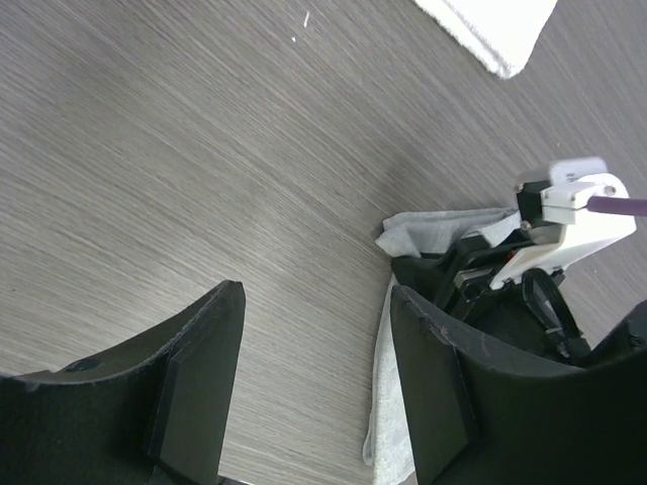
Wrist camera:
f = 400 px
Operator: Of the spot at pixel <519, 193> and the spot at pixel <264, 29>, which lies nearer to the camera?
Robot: the spot at pixel <519, 193>
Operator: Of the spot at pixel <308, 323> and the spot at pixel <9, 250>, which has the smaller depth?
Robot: the spot at pixel <9, 250>
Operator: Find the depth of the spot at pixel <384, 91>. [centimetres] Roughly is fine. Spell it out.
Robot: thirty-two centimetres
